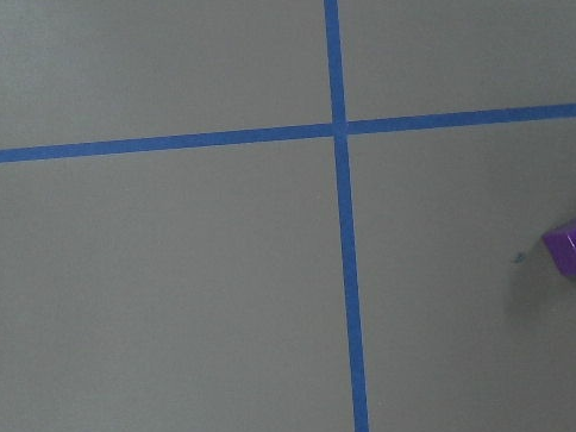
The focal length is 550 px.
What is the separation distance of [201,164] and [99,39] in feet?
0.414

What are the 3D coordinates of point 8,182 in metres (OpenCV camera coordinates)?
(-0.215, -0.026, 0.419)

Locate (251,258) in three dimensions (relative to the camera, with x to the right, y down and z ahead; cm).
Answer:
(-2.7, 3.2, 41.0)

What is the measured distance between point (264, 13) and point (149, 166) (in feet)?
0.473

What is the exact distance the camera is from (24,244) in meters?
0.416

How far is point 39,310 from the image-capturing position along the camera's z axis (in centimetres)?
41.1

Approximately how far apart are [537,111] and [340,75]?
0.144m

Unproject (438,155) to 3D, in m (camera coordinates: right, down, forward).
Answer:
(0.110, -0.044, 0.413)

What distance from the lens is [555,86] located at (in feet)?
1.361

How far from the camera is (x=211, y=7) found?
426 mm

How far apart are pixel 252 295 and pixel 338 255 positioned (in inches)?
2.76

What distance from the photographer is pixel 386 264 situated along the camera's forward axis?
408mm

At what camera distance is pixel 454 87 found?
1.367ft

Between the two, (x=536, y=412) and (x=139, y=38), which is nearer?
(x=536, y=412)

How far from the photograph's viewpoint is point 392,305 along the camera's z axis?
1.331 ft

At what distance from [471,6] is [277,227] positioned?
217 millimetres

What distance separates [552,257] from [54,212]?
1.211ft

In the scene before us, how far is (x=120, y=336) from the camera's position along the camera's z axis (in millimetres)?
408

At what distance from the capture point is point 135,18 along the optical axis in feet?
1.401
